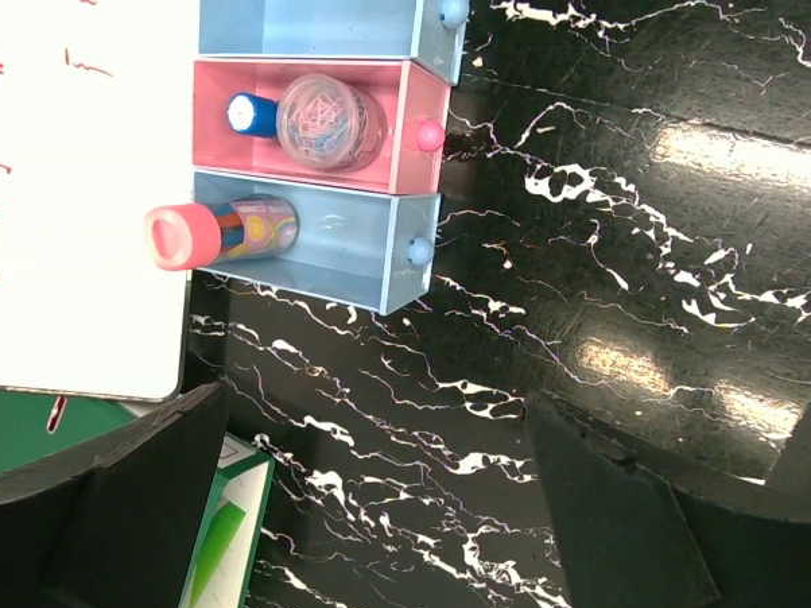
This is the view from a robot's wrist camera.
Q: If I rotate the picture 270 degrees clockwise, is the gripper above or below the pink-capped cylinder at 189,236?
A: above
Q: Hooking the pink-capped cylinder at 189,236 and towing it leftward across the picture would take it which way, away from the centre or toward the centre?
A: away from the centre
